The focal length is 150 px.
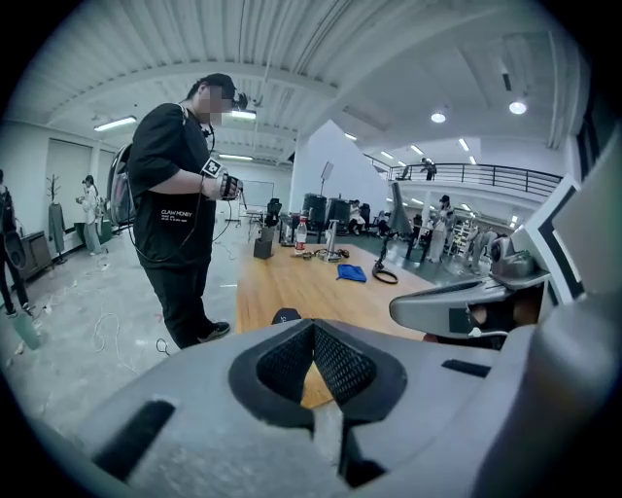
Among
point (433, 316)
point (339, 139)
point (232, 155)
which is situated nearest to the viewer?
point (433, 316)

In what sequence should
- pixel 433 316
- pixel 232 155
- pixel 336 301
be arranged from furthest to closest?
pixel 232 155 > pixel 336 301 > pixel 433 316

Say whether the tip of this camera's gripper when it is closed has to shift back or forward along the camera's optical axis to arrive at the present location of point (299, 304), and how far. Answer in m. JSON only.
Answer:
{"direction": "forward", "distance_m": 0.360}

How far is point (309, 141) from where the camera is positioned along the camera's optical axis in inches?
127.05

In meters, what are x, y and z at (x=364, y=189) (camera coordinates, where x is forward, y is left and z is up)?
(4.554, -1.785, 1.991)

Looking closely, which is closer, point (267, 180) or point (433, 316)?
point (433, 316)

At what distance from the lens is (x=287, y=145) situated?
406.6 centimetres

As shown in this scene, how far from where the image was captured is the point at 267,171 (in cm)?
499.0

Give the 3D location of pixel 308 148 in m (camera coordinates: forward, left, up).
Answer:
(3.264, 0.074, 2.519)

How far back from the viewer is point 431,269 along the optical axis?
101.72 inches

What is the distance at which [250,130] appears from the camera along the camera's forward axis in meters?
2.852

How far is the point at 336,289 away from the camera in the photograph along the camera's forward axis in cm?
59.3

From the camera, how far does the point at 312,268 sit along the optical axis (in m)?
0.760

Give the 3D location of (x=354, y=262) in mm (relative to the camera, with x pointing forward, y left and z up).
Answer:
(933, -279, -88)

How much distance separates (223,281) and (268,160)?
4.909 m

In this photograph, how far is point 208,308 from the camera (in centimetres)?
133.0

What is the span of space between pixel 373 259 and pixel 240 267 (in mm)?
895

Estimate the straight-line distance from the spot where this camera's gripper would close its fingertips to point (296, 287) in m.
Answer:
0.476

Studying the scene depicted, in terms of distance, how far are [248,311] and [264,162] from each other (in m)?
5.852

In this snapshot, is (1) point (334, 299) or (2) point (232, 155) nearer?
(1) point (334, 299)

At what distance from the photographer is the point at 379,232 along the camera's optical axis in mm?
4910

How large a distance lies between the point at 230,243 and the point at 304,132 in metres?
3.202

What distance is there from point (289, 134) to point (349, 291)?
4.183 metres

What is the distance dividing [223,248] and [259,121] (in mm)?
3118

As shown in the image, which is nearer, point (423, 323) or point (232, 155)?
point (423, 323)

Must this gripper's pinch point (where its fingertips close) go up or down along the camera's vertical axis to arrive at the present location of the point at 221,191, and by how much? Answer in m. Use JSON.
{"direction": "up", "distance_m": 0.279}

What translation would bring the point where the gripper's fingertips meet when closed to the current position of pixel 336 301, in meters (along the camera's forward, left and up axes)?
(0.406, -0.084, -0.139)
